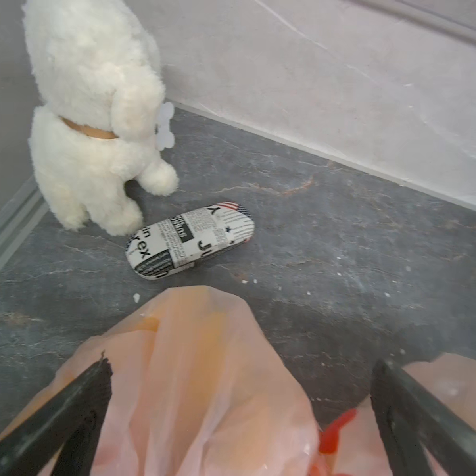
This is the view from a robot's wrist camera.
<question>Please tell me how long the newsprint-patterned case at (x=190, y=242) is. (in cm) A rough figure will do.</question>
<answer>16 cm</answer>
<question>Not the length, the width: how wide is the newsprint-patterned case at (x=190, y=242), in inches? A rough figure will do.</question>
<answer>2 in</answer>
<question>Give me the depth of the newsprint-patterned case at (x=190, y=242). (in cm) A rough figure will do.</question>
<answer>31 cm</answer>
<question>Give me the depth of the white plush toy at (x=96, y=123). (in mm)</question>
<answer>237 mm</answer>
